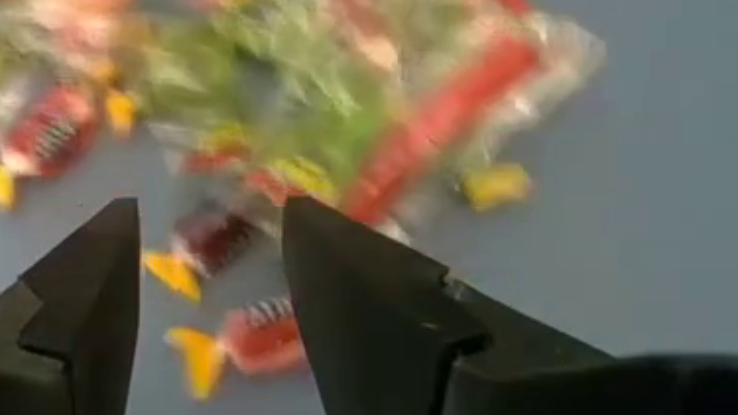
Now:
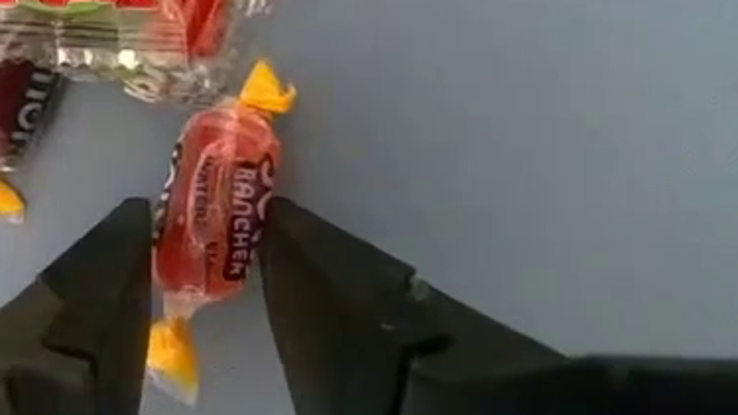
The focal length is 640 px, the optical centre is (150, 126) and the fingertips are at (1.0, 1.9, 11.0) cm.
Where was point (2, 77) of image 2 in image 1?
[231, 225]
